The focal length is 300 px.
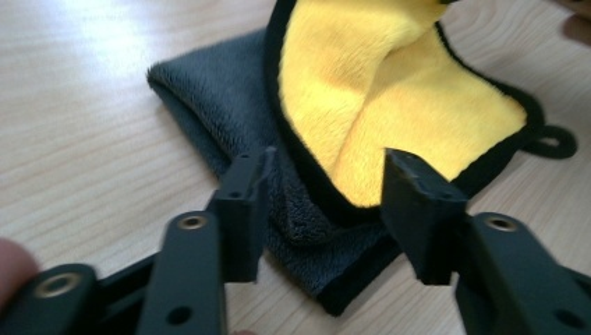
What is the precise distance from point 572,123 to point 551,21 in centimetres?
19.9

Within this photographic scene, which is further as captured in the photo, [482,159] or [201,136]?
[482,159]

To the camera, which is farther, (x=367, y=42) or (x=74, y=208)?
(x=367, y=42)

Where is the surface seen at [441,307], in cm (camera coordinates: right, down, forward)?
(6.2, 6.0, 12.9)

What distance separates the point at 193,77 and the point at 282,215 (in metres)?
0.08

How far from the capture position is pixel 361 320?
120 millimetres

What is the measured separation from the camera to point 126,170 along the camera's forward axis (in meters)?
0.14

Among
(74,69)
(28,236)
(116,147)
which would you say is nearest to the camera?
(28,236)

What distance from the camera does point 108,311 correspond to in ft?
0.20

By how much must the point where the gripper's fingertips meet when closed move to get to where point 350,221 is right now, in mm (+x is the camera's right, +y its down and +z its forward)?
(14, 15, 14)

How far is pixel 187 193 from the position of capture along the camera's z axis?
13.6 cm

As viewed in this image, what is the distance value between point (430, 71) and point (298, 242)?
16.3 cm

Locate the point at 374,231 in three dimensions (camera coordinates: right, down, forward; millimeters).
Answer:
(33, 26, 125)

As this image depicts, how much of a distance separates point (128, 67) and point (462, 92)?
215 millimetres

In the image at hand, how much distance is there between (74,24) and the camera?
187 millimetres

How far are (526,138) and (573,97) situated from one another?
120 millimetres

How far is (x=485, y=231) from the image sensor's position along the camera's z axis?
65mm

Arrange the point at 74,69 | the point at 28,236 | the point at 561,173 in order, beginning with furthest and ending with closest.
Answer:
1. the point at 561,173
2. the point at 74,69
3. the point at 28,236

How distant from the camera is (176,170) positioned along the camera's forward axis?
0.465ft

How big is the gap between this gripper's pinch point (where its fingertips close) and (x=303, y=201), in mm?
15

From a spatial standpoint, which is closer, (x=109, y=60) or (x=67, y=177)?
(x=67, y=177)

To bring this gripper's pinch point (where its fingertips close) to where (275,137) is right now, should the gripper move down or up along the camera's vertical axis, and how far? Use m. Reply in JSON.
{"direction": "up", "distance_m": 0.021}

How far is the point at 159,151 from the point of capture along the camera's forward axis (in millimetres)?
146

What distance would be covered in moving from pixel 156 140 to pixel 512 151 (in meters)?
0.21

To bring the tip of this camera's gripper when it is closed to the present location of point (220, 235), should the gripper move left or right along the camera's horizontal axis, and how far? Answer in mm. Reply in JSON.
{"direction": "left", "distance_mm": 27}

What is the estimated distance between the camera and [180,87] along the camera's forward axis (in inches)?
5.81

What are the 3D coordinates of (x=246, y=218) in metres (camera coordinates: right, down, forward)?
(-0.012, 0.012, 0.073)
